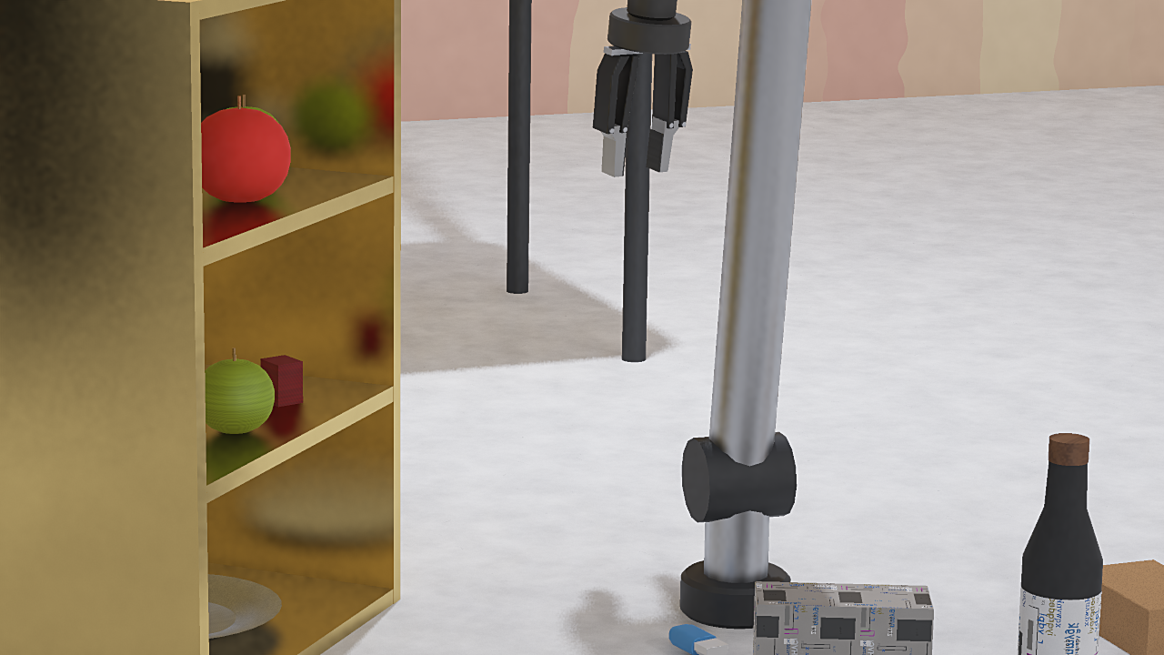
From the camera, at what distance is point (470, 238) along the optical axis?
397.3 centimetres

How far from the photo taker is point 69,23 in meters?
2.05

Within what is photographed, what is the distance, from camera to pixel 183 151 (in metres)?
2.04

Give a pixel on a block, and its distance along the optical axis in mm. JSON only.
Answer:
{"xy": [285, 378], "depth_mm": 2331}

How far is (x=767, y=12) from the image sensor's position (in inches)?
88.42

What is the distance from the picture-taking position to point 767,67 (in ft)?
7.42

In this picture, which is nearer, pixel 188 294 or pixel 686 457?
pixel 188 294

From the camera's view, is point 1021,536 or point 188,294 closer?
point 188,294

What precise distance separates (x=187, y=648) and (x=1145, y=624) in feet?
2.54

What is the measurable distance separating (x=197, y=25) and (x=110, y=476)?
0.34 metres

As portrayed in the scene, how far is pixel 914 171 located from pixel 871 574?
6.801ft

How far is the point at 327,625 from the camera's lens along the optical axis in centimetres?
235.1

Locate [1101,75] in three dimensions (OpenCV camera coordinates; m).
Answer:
(0.989, -0.479, 5.459)

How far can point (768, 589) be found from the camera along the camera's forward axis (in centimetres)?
224.6

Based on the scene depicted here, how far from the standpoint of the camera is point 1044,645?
213.7 cm

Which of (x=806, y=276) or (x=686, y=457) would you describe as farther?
(x=806, y=276)

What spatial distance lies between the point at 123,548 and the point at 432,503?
25.13 inches

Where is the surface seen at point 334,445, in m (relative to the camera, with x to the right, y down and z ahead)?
(-0.210, 0.100, 2.437)
